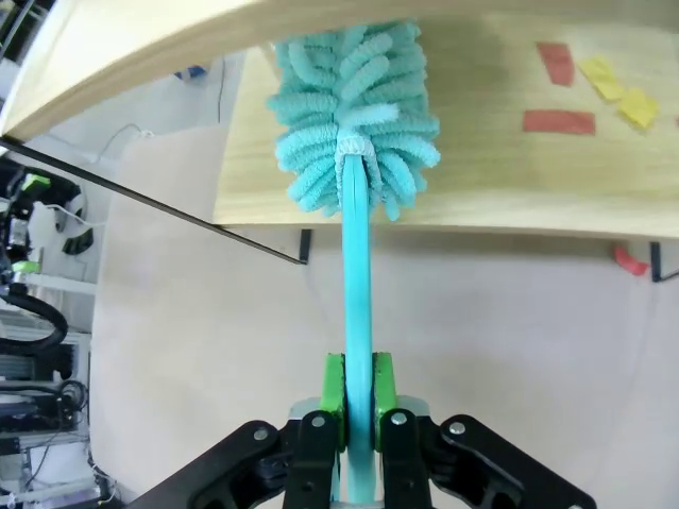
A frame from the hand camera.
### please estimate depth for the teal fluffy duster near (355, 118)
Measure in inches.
Approximately 5.0 inches

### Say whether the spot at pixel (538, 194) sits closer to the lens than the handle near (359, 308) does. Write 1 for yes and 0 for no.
0

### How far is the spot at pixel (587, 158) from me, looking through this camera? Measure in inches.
Approximately 8.0 inches

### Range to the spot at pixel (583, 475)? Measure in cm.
Approximately 28.5 centimetres

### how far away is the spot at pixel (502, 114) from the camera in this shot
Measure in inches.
Approximately 9.0 inches

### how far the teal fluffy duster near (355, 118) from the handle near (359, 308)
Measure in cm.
Approximately 6.5 centimetres

